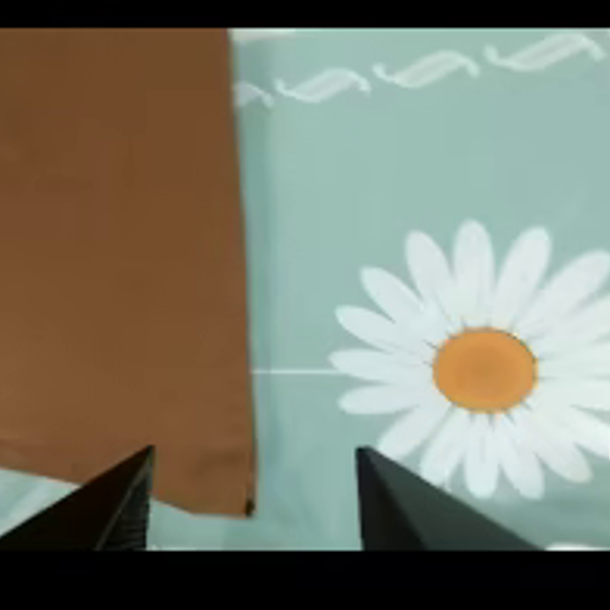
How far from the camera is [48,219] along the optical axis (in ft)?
1.027

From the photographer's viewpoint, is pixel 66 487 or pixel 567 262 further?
pixel 66 487

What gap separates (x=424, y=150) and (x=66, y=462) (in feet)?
0.833

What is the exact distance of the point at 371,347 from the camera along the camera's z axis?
297mm

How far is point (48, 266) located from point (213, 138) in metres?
0.107

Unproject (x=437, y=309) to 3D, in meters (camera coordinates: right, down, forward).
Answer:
(0.051, 0.002, 0.282)

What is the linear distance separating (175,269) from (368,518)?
0.527 ft

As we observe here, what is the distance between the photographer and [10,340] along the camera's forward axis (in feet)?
1.152

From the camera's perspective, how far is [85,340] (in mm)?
338

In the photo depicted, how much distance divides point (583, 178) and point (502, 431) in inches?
4.17

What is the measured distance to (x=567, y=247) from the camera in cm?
25.8

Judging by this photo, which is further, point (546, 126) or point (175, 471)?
point (175, 471)

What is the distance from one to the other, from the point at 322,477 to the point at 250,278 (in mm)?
104

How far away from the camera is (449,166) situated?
0.257m

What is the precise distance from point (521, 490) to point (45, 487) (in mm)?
253

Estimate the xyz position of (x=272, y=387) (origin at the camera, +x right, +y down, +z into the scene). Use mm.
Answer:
(-15, 37, 321)

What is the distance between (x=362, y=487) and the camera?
0.615 ft

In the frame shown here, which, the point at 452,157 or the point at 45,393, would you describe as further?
the point at 45,393

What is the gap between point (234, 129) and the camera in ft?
0.896

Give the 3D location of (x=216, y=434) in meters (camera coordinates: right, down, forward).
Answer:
(-0.043, 0.063, 0.342)

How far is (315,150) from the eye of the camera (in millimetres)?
268
